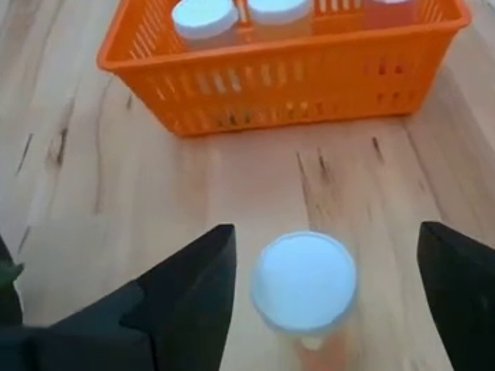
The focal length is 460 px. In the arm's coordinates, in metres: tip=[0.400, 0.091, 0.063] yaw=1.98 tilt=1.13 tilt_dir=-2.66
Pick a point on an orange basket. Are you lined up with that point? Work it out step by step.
Orange basket: pixel (287, 75)
Where the gripper would land if lowered straight down: (334, 255)
Offset right in the picture ~ -0.015 m
Offset up in the picture ~ 0.099 m
Picture right, in the arm's axes = (cos(yaw), sin(yaw)) = (cos(1.98), sin(1.98)) = (-0.398, 0.917)
Picture up, in the arm's axes = (-sin(yaw), cos(yaw)) = (-0.917, -0.398)
Move = offset right * picture right + offset up * picture up = -0.015 * (-0.398, 0.917) + 0.099 * (-0.917, -0.398) = (-0.085, -0.053) m
Target = tip + move = (0.400, 0.091) + (-0.085, -0.053) = (0.315, 0.038) m
Length of the move = sqrt((-0.085)**2 + (-0.053)**2) = 0.100 m
Lined up (within 0.02 m)? 0.100 >= 0.02, so no
